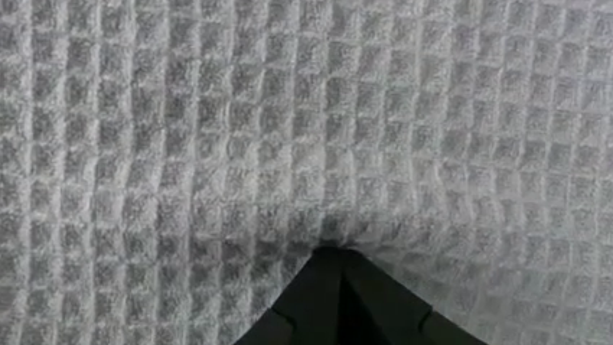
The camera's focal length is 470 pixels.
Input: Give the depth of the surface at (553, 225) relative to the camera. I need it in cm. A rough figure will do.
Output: Around 12 cm
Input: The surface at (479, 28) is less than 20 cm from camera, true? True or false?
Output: True
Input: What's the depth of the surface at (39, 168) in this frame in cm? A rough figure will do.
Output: Around 10 cm
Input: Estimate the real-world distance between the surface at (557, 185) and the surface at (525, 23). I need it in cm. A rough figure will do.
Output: Around 4 cm
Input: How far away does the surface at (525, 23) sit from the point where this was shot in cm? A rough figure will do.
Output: Around 11 cm
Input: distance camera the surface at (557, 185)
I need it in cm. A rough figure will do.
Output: Around 12 cm
